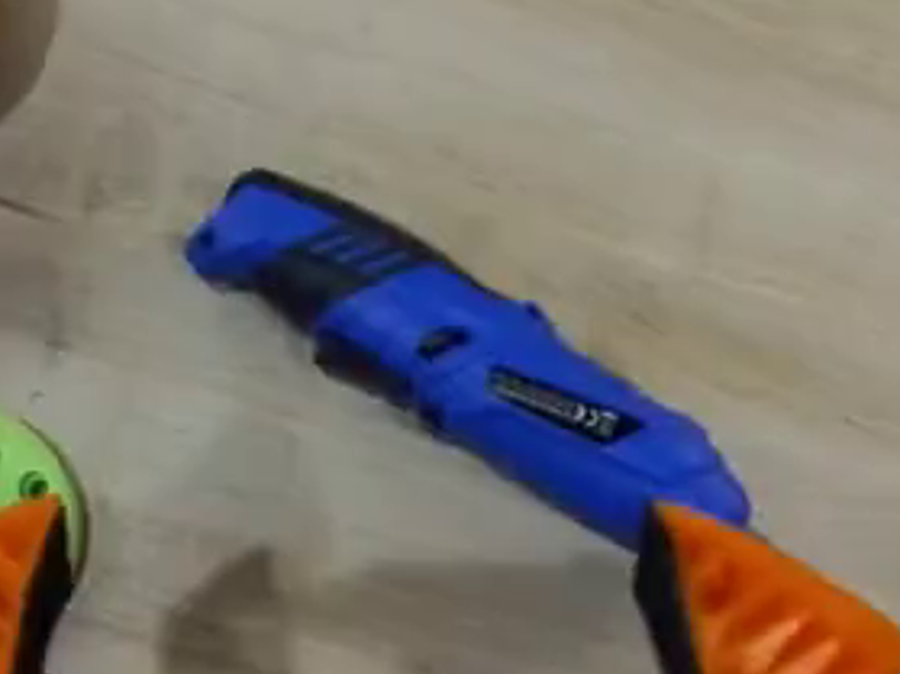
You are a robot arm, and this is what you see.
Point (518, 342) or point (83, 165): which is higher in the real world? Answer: Point (518, 342).
